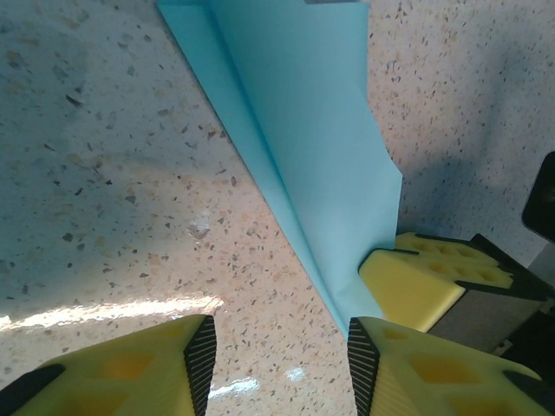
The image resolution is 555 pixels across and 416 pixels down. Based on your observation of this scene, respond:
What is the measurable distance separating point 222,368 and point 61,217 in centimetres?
9.2

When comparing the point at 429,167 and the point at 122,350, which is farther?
the point at 429,167

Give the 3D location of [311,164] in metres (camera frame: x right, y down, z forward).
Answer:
(0.013, -0.016, 0.129)

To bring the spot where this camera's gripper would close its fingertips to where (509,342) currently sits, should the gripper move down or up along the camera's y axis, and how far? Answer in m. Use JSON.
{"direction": "down", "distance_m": 0.026}

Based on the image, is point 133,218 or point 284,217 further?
point 284,217

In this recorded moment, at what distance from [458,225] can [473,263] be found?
87 mm

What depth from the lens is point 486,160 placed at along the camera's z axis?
23.1 cm

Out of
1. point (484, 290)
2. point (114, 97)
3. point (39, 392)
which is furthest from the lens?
point (484, 290)

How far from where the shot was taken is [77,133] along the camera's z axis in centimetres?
8.9

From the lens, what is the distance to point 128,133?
97 millimetres

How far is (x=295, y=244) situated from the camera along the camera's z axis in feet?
0.482

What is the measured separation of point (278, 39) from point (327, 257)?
0.090 m

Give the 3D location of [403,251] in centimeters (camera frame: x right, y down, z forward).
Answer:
(5.7, 2.0, 15.3)

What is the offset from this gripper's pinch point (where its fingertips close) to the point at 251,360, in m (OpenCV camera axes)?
(-0.013, 0.036, 0.061)

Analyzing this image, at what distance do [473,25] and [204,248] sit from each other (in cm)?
18.1

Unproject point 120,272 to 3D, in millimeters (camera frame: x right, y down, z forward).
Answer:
(-50, 21, 107)

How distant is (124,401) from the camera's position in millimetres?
55

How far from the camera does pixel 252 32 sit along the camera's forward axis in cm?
10.6

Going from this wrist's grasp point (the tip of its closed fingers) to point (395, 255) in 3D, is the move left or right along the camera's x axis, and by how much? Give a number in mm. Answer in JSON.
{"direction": "right", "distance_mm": 51}

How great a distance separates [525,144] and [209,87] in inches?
10.60

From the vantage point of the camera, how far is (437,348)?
0.231ft

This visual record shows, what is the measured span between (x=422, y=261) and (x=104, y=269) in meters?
0.125

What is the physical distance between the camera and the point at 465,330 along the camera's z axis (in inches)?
5.42

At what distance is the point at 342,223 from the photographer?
143 millimetres

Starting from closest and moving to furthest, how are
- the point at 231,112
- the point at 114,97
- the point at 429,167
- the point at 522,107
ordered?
the point at 114,97 < the point at 231,112 < the point at 429,167 < the point at 522,107

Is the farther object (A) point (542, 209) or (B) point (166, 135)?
(A) point (542, 209)

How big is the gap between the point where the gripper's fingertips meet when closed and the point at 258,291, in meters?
0.051
